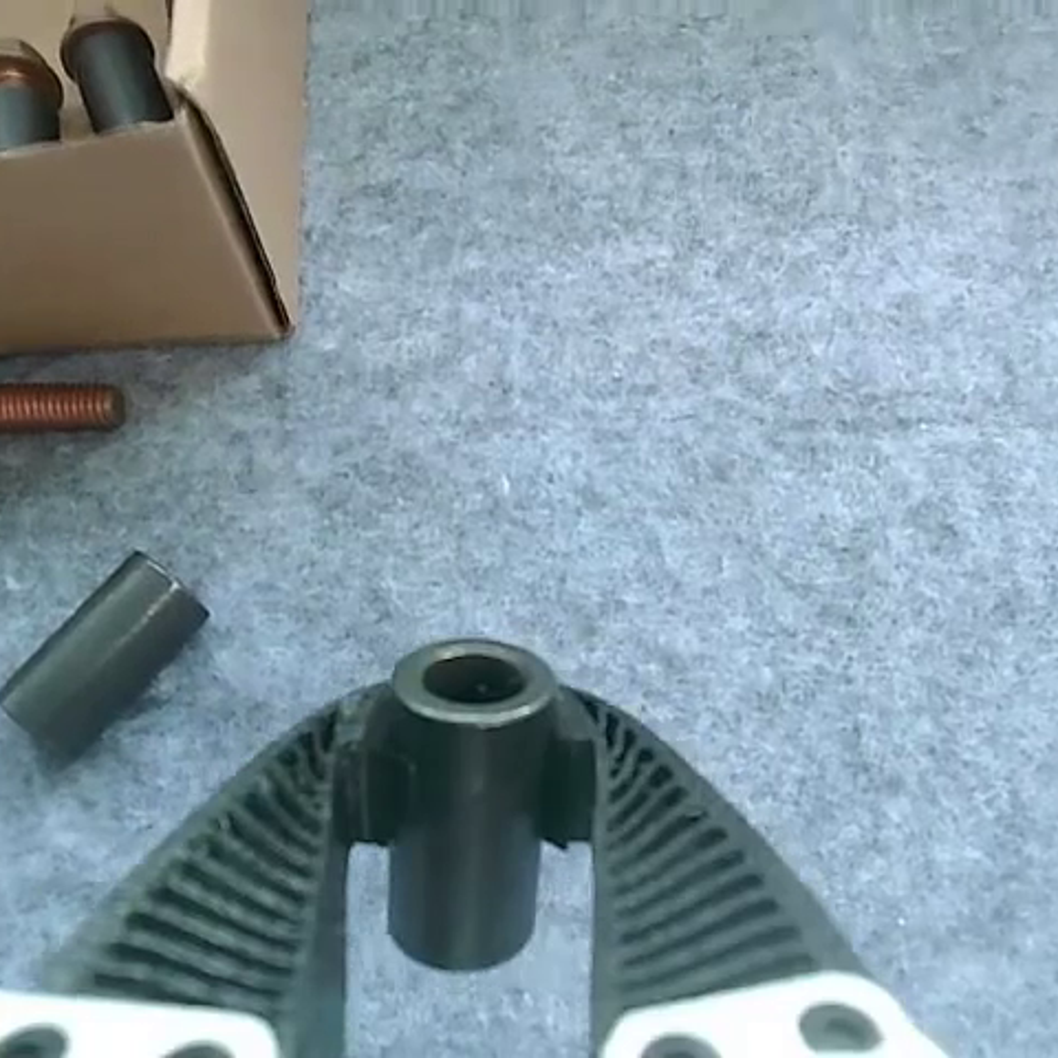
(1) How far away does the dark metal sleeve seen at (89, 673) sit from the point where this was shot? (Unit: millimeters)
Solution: I'd estimate 175 millimeters.
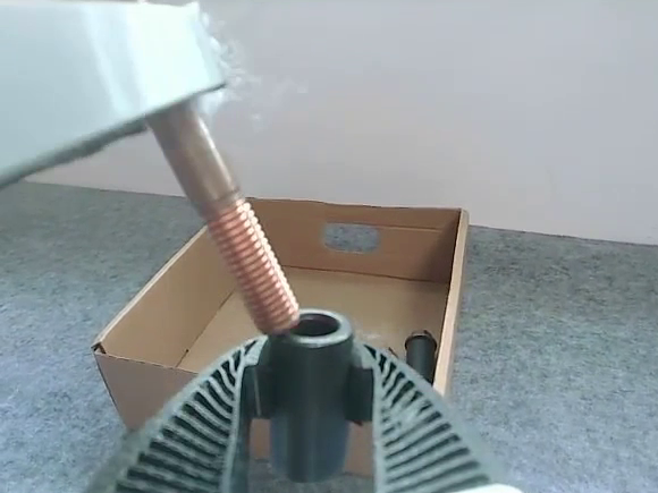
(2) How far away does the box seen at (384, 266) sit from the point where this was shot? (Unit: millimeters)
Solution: I'd estimate 400 millimeters.
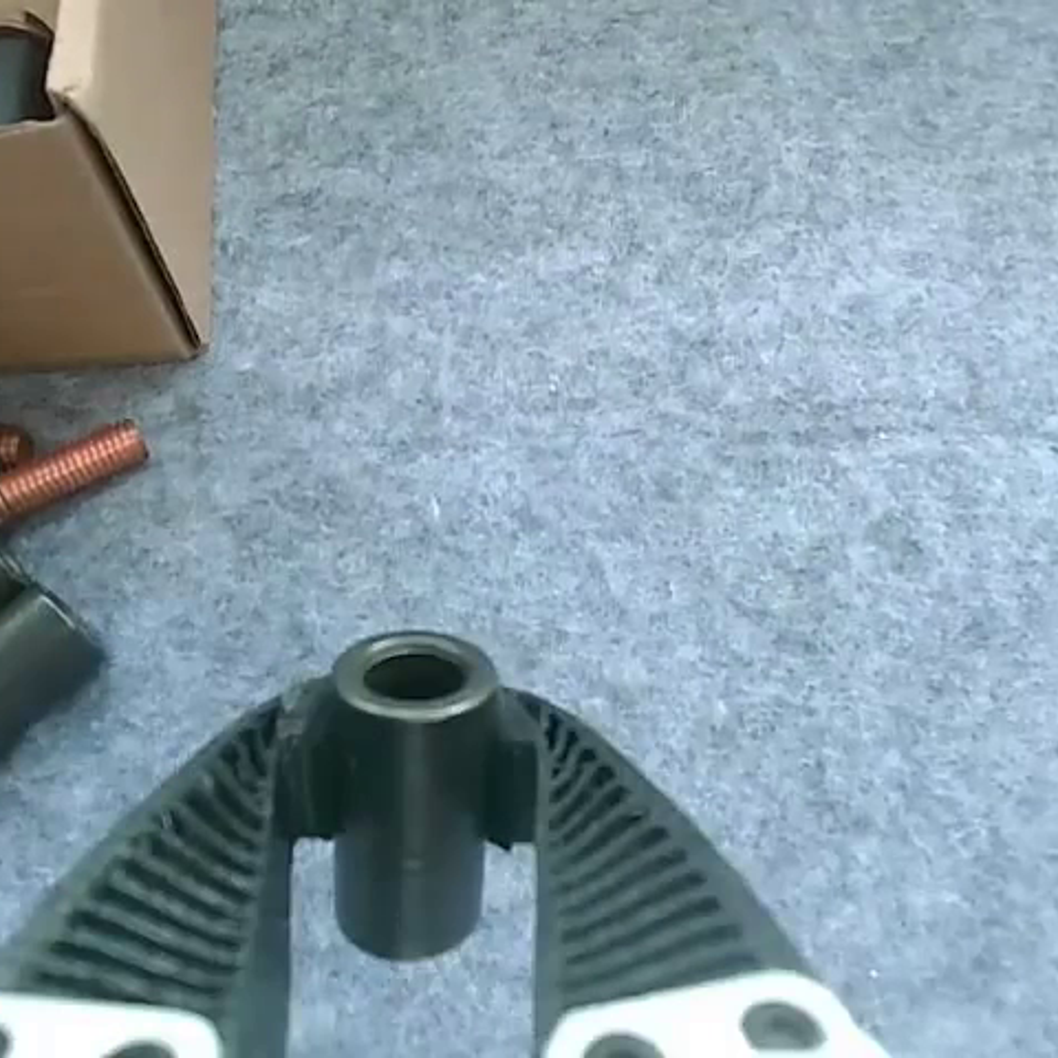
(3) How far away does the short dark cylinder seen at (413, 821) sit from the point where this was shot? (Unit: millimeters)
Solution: I'd estimate 111 millimeters.
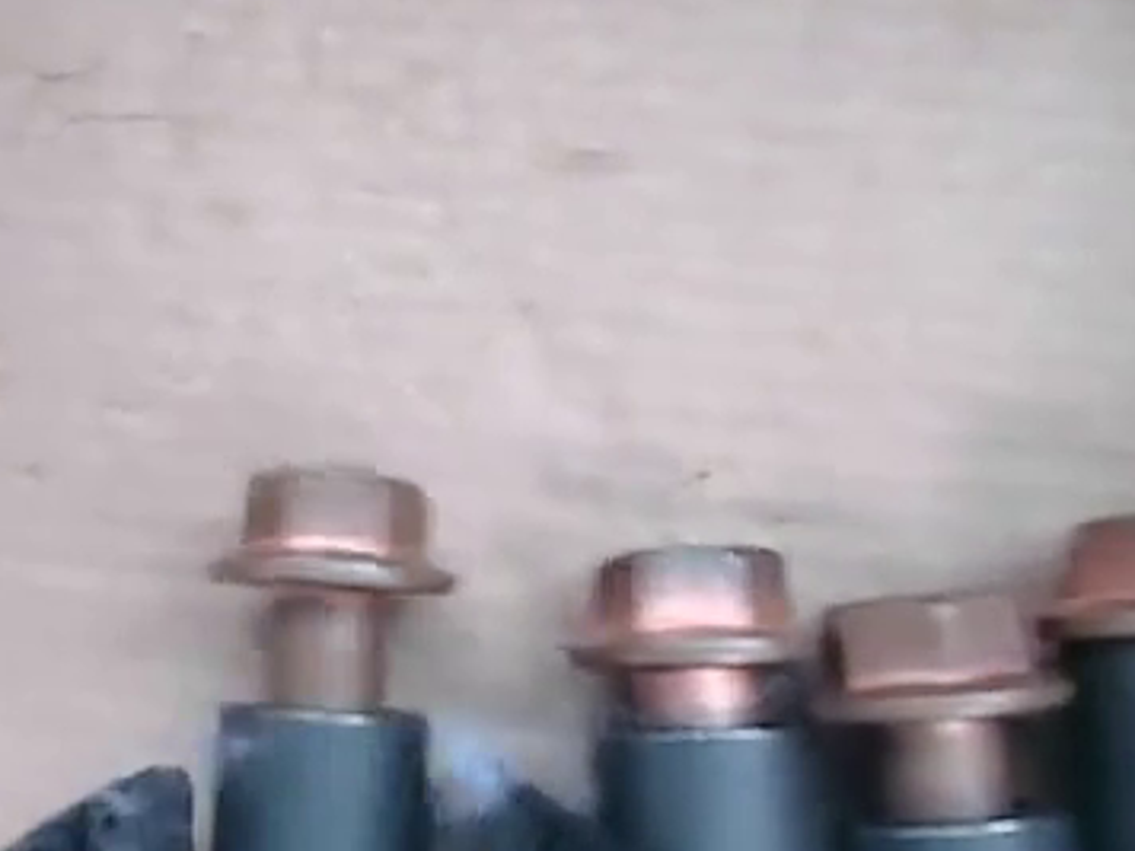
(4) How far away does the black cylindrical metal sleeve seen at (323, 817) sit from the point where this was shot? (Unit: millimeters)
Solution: I'd estimate 122 millimeters.
